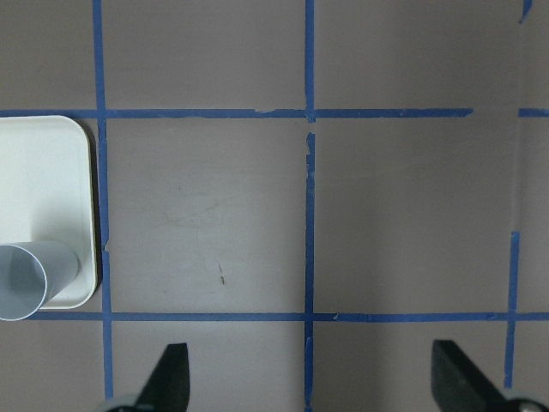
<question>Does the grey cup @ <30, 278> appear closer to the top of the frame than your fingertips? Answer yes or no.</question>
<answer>Yes.</answer>
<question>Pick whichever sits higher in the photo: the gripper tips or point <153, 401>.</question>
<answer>In the photo, the gripper tips appear higher than point <153, 401>.</answer>
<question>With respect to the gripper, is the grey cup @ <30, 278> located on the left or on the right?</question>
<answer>It's left for the grey cup @ <30, 278>.</answer>
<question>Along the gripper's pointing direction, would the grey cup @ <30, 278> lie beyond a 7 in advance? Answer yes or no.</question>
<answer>yes</answer>
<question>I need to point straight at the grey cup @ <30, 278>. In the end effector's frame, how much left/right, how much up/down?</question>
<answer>It's 11.8 in to the left and 2.3 in down.</answer>
